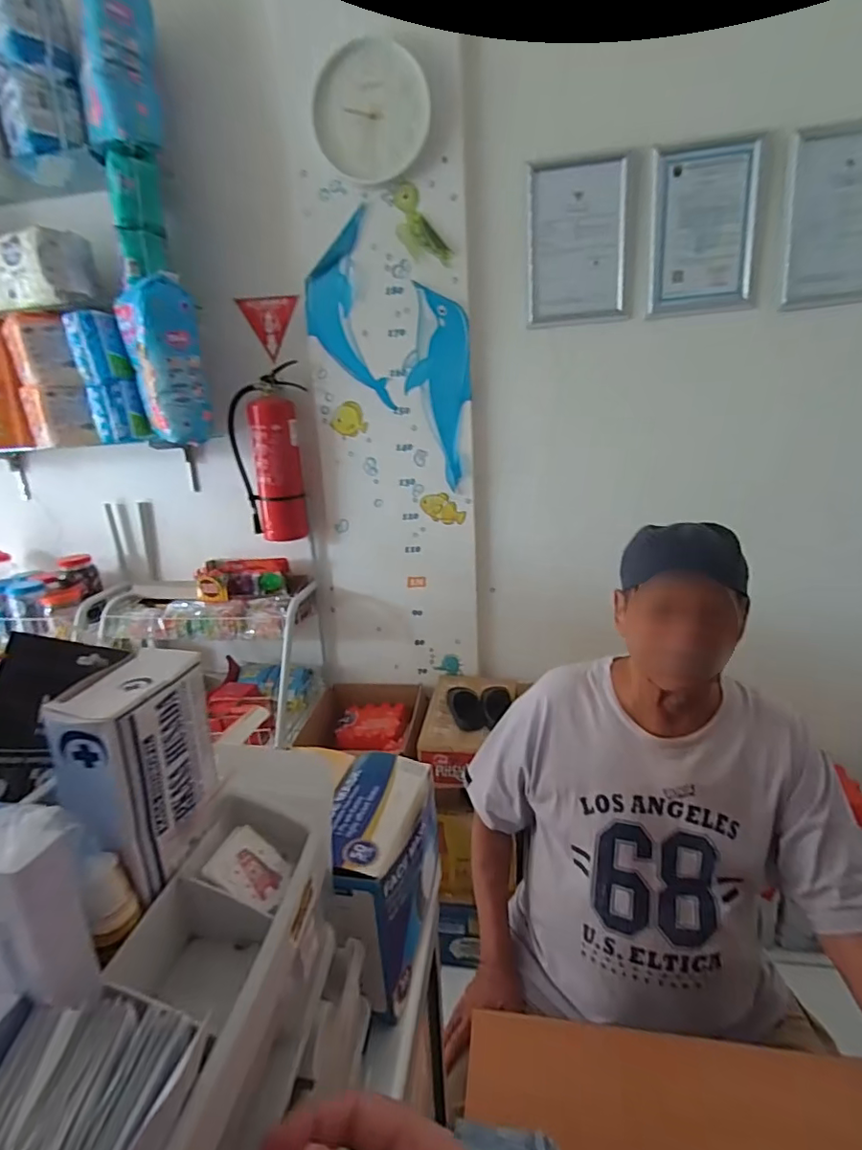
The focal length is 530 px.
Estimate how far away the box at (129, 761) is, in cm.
25.2
